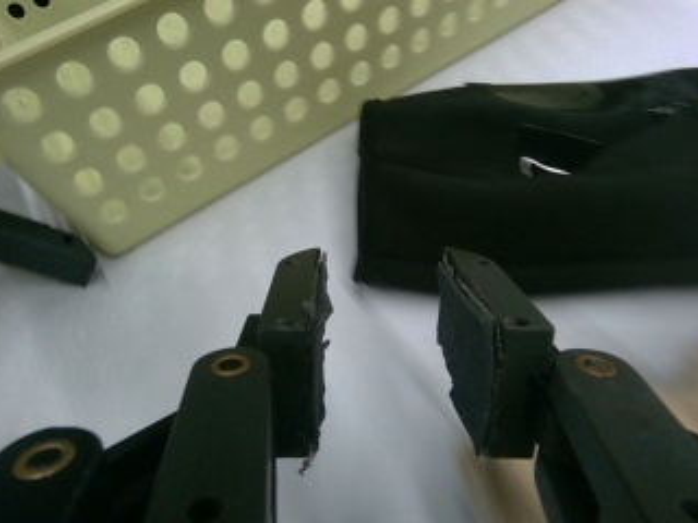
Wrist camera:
Q: does the point at x=86, y=293 exceed 9.4 centimetres in distance from the camera
Write 1 for yes and 0 for no.
A: 1
Q: Please report the distance between the lens and the point at x=29, y=245.
A: Approximately 15.6 centimetres
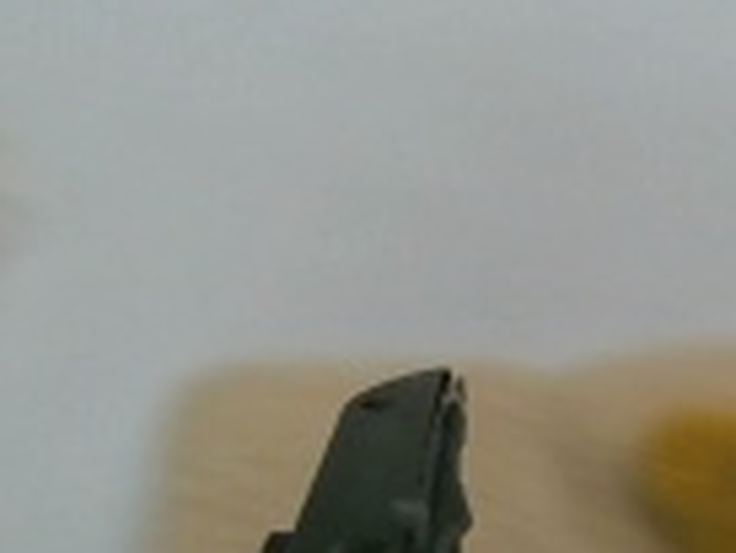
Q: does the point at x=18, y=77 exceed 37 centimetres in distance from the camera
Write 1 for yes and 0 for no.
A: 0
Q: Please report the distance between the lens and the point at x=652, y=464.
A: Approximately 16.1 centimetres
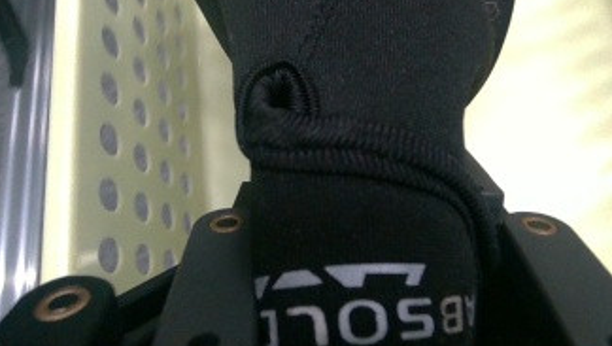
Q: does the point at x=533, y=34 exceed 30 centimetres in distance from the camera
Write 1 for yes and 0 for no.
A: 0
Q: Please report the distance between the lens and the point at x=546, y=38.
A: Approximately 17.5 centimetres
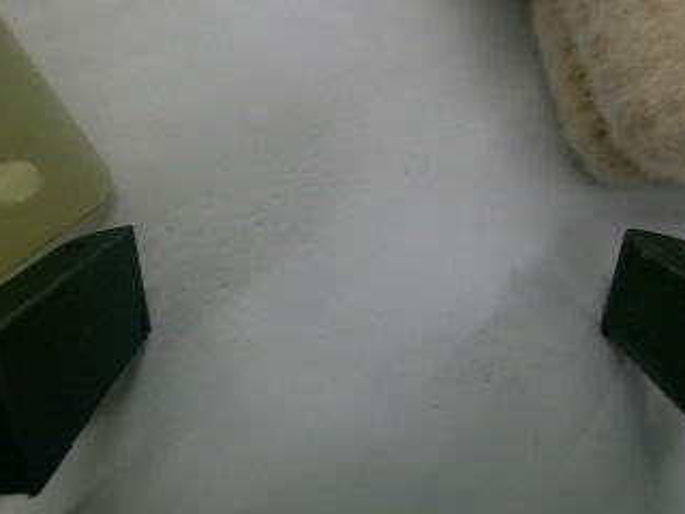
Q: does the point at x=165, y=330 exceed 4.2 centimetres in distance from the camera
Write 1 for yes and 0 for no.
A: 1
Q: Please report the distance between the lens and the point at x=165, y=131.
A: Approximately 11.5 centimetres
